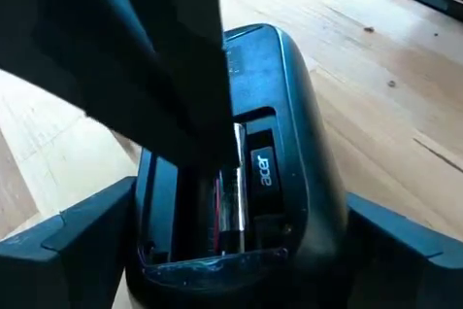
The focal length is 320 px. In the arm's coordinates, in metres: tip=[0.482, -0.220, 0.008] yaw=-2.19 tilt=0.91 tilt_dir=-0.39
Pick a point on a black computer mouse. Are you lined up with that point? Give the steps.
Black computer mouse: at (289, 105)
Where the gripper would land, going straight down: (224, 191)
Gap right in the image: about 0.025 m
Gap up in the image: about 0.014 m
Image right, in the arm's axes = (cos(yaw), sin(yaw)) = (cos(-2.19), sin(-2.19)) = (-0.580, -0.814)
Image up, in the arm's axes = (-sin(yaw), cos(yaw)) = (0.814, -0.580)
Move = gap right * image right + gap up * image up = 0.025 * (-0.580, -0.814) + 0.014 * (0.814, -0.580) = (-0.003, -0.028) m
Target = tip + move = (0.482, -0.220) + (-0.003, -0.028) = (0.479, -0.248) m
Length of the move = sqrt((-0.003)^2 + (-0.028)^2) = 0.028 m
Lined up (within 0.02 m)? 0.028 >= 0.02, so no
